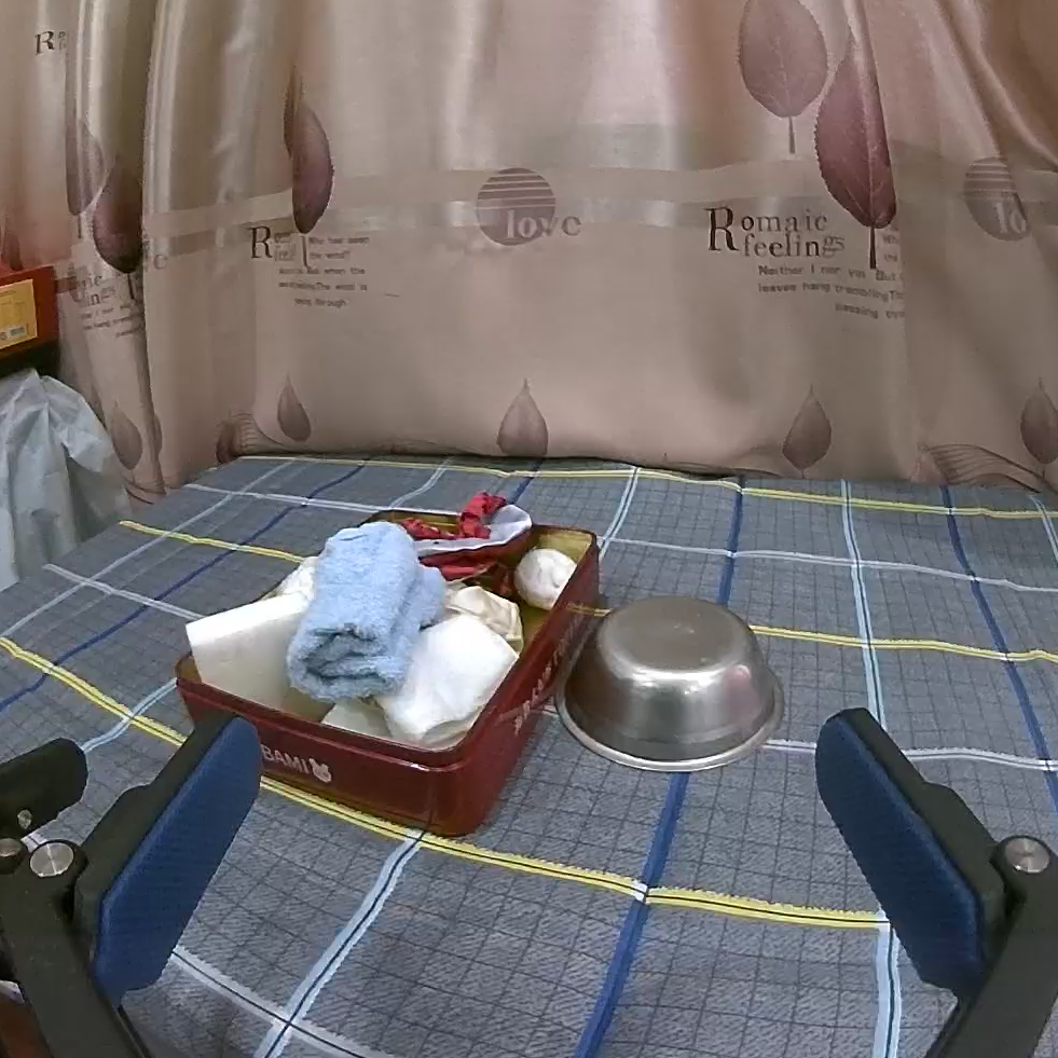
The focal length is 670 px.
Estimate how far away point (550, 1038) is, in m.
0.176
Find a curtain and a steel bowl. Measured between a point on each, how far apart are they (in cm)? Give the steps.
Curtain: at (596, 113), depth ≈ 52.7 cm
Steel bowl: at (672, 679), depth ≈ 31.8 cm
Difference across the image ≈ 45.2 cm
Depth difference = 52.7 − 31.8 = 20.9 cm
Distance = √(difference across the image² + depth difference²) = √(45.2² + 20.9²) = 49.8 cm
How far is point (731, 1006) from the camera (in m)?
0.182
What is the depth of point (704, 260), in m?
0.549
